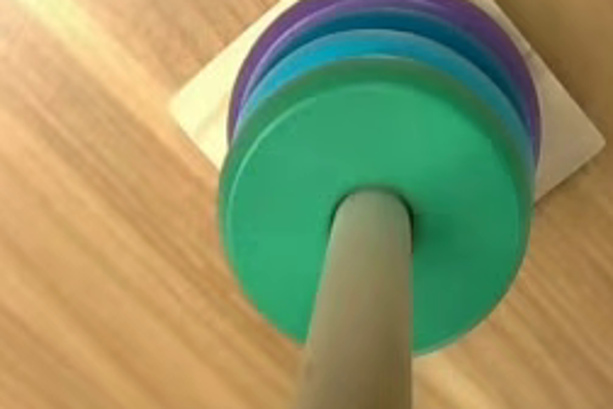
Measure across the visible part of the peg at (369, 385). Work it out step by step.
True span ~ 1.3 cm
Edge pixels: (297, 385), (412, 385)
Apparent span = 412 - 297 = 115 px
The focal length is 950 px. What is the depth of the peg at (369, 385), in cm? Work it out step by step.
Depth = focal length * true span / apparent span = 950 * 1.3 / 115 = 10.7 cm
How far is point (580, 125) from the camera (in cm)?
24.4
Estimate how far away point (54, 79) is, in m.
0.271
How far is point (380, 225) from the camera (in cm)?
15.7
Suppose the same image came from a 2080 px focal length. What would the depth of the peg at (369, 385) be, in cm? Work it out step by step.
Depth = focal length * true span / apparent span = 2080 * 1.3 / 115 = 23.5 cm
